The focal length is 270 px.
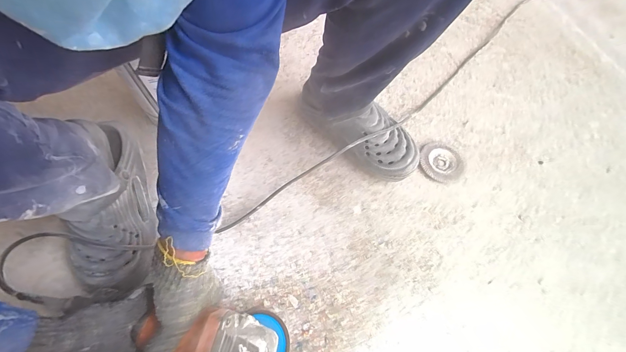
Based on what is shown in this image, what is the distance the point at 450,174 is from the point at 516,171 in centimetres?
15.6

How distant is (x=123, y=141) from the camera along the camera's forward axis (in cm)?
45.9

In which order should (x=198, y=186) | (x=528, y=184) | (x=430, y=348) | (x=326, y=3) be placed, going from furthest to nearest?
(x=528, y=184), (x=430, y=348), (x=198, y=186), (x=326, y=3)

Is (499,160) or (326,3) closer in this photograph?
(326,3)

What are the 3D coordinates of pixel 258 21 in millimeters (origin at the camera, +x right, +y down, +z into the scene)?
(-46, -132, 232)

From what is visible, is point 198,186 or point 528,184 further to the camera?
point 528,184

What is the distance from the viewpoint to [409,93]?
0.673 meters

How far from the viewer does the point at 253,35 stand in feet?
0.776

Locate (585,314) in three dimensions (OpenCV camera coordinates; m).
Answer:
(0.455, 0.231, 0.454)

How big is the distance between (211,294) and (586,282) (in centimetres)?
62.1

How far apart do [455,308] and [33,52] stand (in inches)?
23.19

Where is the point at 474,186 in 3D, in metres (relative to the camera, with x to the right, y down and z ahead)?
(0.330, 0.021, 0.558)

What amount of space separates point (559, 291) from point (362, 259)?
340 mm

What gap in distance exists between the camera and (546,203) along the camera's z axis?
20.68 inches

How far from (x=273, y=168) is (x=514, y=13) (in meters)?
0.912

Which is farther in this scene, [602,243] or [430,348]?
[602,243]

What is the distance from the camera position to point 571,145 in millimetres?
631

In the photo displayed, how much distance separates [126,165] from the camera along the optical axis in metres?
0.448

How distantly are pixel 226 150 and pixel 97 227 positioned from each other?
0.276m

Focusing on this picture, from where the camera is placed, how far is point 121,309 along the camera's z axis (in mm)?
319

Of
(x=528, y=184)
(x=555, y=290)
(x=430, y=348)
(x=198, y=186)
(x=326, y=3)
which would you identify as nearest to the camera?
(x=326, y=3)

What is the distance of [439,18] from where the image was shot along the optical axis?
0.849 feet

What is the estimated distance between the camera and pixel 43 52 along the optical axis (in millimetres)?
209
